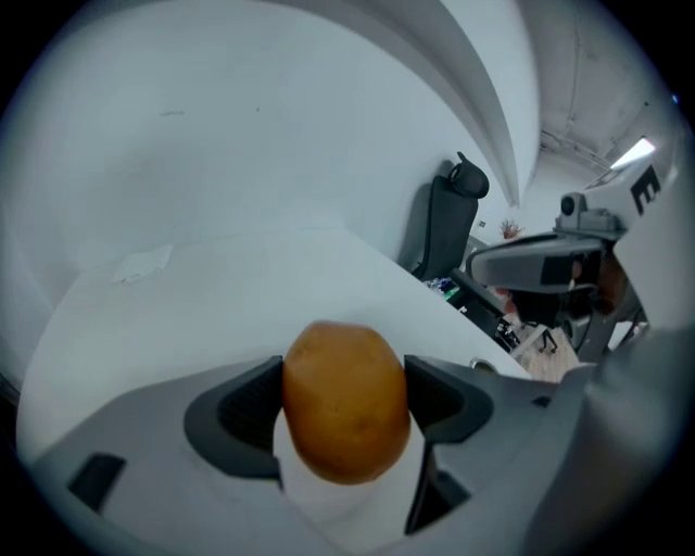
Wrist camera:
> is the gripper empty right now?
No, it's holding something.
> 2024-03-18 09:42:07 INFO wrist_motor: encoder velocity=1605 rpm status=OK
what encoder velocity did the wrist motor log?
The wrist motor logged an encoder velocity of 1605 rpm.
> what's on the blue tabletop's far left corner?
The tabletop is white, not blue; there's a pale, flat scrap there.
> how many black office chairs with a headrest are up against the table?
There is one black chair with a headrest.
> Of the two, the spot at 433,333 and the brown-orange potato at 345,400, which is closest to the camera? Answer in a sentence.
Comparing how far the spot at 433,333 and the brown-orange potato at 345,400 are from the camera, the nearer is the brown-orange potato at 345,400.
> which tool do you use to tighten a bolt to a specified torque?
A torque wrench.
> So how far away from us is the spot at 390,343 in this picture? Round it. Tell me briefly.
The depth at the spot at 390,343 is 20 centimetres.
